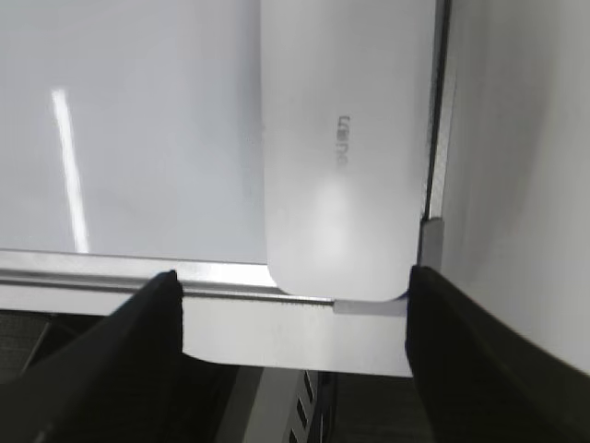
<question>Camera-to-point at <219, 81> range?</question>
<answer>about 207 millimeters</answer>
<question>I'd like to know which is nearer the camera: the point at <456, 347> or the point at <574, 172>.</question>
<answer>the point at <456, 347></answer>
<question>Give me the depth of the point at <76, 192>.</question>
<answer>about 229 millimeters</answer>
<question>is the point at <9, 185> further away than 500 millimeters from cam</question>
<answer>no</answer>
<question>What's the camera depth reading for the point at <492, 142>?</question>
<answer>about 206 millimeters</answer>
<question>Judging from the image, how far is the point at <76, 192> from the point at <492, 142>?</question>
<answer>about 202 millimeters</answer>
